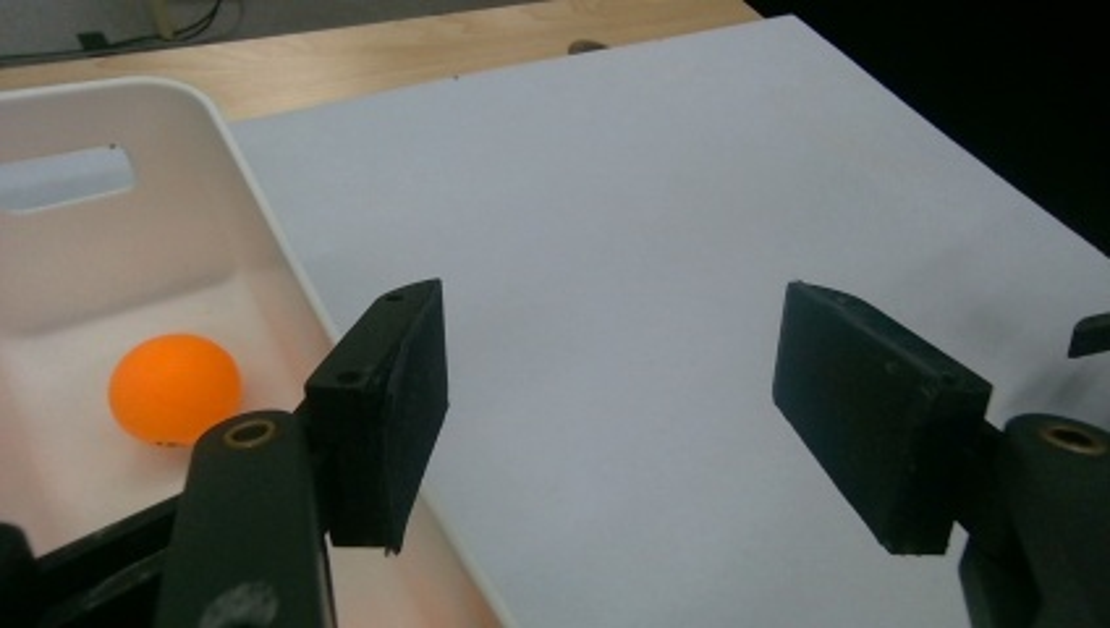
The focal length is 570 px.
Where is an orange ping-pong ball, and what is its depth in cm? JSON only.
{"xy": [174, 385], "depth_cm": 19.2}
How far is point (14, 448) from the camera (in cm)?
20.2
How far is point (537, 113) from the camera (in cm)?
38.6
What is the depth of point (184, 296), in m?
0.249
